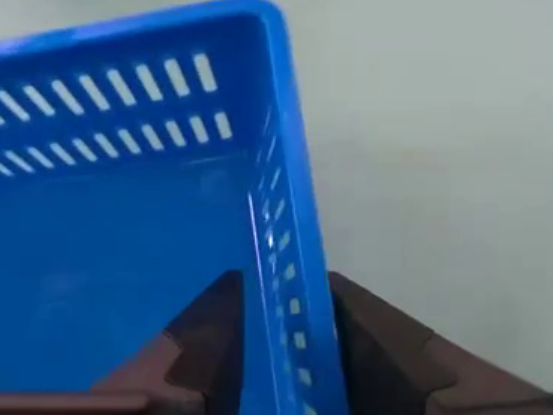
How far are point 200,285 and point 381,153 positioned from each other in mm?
69

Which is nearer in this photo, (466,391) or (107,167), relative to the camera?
(466,391)

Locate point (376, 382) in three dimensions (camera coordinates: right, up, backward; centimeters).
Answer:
(1.5, -2.7, -7.5)

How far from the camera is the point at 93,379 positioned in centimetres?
14.5

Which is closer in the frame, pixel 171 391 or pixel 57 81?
pixel 171 391

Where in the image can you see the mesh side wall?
(282, 256)

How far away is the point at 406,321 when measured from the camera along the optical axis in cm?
8.2

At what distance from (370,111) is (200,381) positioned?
0.379 ft

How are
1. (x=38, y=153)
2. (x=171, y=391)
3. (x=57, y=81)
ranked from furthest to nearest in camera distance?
(x=38, y=153), (x=57, y=81), (x=171, y=391)

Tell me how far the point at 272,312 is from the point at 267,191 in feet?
0.12

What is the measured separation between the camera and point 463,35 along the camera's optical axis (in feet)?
0.53

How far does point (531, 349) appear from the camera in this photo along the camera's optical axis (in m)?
0.14

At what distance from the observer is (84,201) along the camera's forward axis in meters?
0.15

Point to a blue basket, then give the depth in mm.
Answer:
(54,262), 152 mm

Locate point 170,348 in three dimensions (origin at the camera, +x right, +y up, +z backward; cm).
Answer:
(-1.5, -2.0, -6.8)

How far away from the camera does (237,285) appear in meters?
0.10

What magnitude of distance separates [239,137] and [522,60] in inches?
3.61

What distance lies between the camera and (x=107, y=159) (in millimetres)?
152

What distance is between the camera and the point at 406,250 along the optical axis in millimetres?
145
